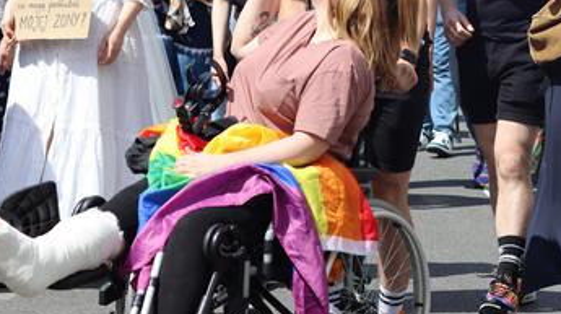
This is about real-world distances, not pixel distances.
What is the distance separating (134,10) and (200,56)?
60.2 inches

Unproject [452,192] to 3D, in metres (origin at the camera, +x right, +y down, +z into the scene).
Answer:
(1.07, 0.22, 11.88)

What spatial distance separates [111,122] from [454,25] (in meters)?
1.73

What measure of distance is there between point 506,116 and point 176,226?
2.51 m

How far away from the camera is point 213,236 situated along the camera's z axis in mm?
5220

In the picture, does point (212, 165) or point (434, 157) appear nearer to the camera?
point (212, 165)

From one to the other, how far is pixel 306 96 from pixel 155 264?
829 millimetres

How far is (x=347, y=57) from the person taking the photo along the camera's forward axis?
5.82 meters

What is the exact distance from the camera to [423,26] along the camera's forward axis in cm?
693

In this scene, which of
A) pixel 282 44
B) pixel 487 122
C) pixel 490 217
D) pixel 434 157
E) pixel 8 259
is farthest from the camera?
pixel 434 157

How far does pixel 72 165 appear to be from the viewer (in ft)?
27.5

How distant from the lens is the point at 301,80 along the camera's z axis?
229 inches

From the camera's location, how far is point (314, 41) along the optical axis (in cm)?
599

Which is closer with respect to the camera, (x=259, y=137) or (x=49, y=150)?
(x=259, y=137)

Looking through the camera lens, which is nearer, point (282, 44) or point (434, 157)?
point (282, 44)

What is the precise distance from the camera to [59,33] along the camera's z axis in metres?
8.22

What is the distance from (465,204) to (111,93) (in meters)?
3.43

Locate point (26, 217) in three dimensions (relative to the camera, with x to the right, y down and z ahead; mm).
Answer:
(-724, 172, 5455)

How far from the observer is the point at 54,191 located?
558 centimetres

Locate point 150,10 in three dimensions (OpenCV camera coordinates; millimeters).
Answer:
(-586, -659, 8592)

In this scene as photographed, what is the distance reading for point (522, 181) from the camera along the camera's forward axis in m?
7.37

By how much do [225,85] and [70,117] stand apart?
2676mm

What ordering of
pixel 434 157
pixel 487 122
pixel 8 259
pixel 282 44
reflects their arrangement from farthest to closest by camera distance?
pixel 434 157, pixel 487 122, pixel 282 44, pixel 8 259
